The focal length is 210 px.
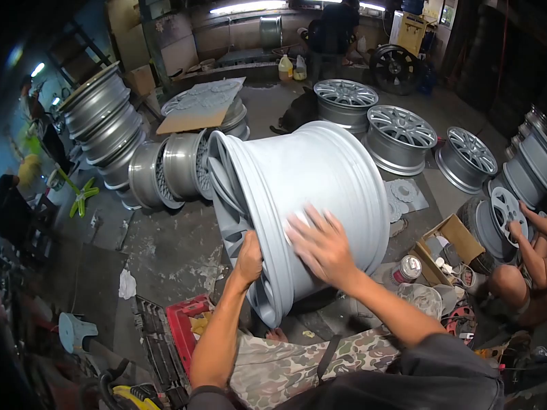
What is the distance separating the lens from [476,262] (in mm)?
671

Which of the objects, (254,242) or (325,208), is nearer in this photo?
(254,242)

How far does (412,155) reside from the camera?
44.66 inches

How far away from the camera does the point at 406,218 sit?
0.974 m

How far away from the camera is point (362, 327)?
70.4 cm

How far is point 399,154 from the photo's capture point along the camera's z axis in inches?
43.65

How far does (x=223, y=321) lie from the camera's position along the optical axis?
331 millimetres

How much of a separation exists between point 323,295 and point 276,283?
516mm

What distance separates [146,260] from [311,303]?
2.971 ft

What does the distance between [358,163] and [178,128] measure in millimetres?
880

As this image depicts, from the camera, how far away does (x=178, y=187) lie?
1009 mm

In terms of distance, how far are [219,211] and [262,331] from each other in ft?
1.536

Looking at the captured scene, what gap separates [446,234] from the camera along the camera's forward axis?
83.1 cm

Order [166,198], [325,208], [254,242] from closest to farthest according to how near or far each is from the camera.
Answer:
[254,242], [325,208], [166,198]

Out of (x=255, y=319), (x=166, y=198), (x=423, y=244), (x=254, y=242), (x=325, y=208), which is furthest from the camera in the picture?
(x=166, y=198)

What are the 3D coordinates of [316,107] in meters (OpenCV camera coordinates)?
(0.327, -0.789, 1.538)

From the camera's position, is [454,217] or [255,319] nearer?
[255,319]

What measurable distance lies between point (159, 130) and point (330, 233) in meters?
1.037

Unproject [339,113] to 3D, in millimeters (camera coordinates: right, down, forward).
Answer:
(449, -653, 1332)

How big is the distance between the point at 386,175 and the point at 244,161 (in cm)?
104.8

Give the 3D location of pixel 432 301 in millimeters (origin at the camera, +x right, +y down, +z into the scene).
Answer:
(388, 240, 367)

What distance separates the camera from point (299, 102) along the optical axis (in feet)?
5.270
